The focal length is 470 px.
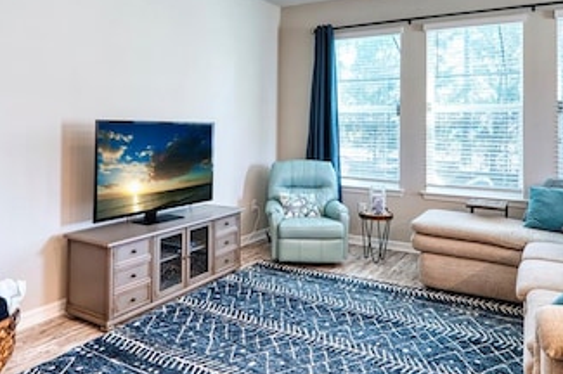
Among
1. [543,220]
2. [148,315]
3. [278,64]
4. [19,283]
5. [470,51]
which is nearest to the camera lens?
[19,283]

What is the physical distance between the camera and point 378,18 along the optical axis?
4.87m

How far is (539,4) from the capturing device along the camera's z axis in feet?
13.6

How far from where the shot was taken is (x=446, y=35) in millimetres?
4613

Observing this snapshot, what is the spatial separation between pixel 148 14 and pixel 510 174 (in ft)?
11.7

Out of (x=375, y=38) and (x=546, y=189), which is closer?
(x=546, y=189)

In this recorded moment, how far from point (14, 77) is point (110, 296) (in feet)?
4.87

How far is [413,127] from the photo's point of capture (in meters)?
4.84

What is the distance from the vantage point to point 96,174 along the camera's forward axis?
3067 mm

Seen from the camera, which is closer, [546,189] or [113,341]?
[113,341]

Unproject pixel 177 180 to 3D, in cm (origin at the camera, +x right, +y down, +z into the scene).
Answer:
(-84, -6, 372)

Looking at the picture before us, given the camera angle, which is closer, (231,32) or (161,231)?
(161,231)

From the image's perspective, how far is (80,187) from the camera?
3263 mm

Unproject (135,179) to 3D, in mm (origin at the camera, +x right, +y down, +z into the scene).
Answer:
(-1059, -69, 3348)

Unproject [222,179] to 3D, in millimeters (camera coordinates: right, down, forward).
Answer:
(-601, -98, 4683)

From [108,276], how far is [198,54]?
2206mm

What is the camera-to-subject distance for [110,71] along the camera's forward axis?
3.36 meters

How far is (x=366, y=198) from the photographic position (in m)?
5.19

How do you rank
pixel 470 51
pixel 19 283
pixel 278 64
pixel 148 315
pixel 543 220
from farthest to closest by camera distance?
pixel 278 64 → pixel 470 51 → pixel 543 220 → pixel 148 315 → pixel 19 283

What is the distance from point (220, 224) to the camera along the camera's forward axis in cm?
397

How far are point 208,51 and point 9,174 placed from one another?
219 centimetres

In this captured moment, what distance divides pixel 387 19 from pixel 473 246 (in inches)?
98.7

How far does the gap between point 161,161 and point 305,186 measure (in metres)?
1.78
